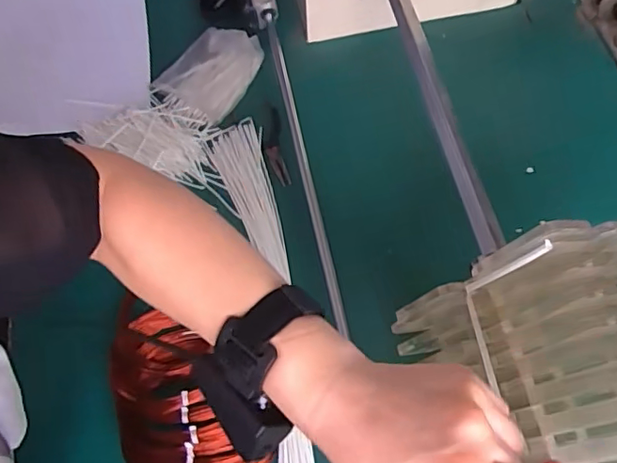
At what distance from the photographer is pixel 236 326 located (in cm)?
29.6

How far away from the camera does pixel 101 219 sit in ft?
1.040

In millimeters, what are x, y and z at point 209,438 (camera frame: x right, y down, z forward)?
(-97, 201, 525)

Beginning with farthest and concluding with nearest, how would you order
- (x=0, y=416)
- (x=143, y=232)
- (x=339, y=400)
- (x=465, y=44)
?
1. (x=465, y=44)
2. (x=0, y=416)
3. (x=143, y=232)
4. (x=339, y=400)

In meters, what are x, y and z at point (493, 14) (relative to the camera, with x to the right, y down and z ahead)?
(0.270, -0.317, 0.790)

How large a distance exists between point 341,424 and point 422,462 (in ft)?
0.142

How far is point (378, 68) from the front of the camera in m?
0.738

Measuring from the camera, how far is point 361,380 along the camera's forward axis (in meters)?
0.279

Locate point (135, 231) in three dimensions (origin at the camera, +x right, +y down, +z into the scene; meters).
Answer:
(-0.099, 0.000, 0.309)

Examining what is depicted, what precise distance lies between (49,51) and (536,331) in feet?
2.928

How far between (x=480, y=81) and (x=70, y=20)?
0.670 m

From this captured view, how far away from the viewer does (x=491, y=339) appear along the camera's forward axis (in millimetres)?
389

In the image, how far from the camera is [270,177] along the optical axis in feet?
2.248

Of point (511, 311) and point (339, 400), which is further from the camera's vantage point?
point (511, 311)

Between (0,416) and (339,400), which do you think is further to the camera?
(0,416)

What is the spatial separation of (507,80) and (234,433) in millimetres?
622

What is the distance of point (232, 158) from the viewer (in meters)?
0.686

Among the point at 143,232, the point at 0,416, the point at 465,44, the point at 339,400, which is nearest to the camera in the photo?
the point at 339,400

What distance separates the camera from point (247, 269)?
0.312 metres

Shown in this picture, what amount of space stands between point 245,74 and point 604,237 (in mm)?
513

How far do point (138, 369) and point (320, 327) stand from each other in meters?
0.332

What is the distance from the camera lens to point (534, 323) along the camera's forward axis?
36.4 centimetres

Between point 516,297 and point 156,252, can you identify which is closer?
point 156,252
